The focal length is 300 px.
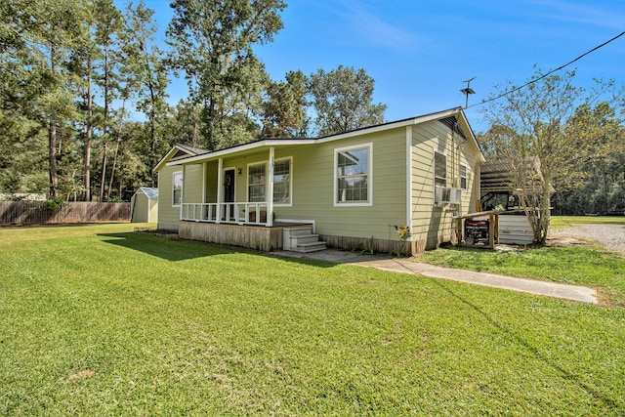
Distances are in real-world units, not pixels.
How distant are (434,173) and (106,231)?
13.9m

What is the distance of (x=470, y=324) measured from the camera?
2953 millimetres

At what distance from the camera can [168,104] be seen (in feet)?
86.0

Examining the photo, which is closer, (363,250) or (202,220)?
(363,250)

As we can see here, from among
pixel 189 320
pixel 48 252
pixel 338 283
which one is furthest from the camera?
pixel 48 252

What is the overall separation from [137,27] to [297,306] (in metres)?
29.1

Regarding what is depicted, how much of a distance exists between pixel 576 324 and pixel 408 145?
4742 mm

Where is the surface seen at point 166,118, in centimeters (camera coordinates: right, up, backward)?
(-1293, 796, -2627)

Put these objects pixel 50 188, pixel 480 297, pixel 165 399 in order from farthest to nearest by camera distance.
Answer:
pixel 50 188
pixel 480 297
pixel 165 399

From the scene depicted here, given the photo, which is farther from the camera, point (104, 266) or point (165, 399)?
point (104, 266)

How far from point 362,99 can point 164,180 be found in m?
22.0

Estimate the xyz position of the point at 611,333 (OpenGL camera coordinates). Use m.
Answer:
(2.77, -1.16, -2.74)

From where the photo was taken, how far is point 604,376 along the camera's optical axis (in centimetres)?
208

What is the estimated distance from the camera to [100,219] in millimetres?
21719

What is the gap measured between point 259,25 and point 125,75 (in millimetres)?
11950

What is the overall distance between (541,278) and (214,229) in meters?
8.24

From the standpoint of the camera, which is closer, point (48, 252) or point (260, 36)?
point (48, 252)

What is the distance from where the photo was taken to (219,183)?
959 centimetres

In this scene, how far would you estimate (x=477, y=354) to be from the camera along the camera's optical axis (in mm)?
2373

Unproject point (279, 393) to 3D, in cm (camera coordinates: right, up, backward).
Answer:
(-21, -119, -191)

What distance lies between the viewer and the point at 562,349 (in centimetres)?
246

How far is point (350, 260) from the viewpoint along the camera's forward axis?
646 centimetres

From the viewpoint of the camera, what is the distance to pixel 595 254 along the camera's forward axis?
22.5 feet
